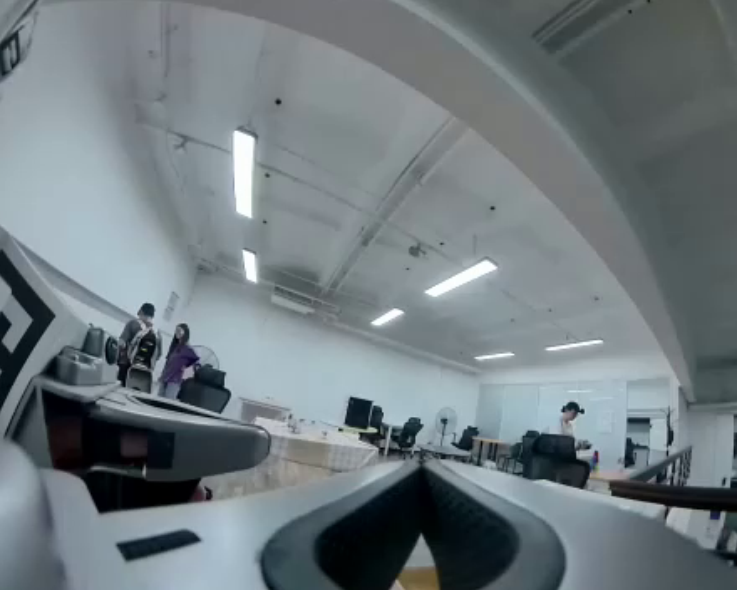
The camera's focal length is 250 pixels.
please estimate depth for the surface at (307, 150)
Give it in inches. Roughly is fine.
95 in, roughly.
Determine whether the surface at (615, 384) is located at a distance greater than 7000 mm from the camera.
no
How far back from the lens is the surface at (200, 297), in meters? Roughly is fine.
The camera is 4.80 m from the surface at (200, 297).
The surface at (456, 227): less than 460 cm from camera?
yes
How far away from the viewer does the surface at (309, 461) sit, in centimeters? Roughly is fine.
It's 181 cm away.
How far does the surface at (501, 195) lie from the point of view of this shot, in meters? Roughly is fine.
2.28 m from the camera.
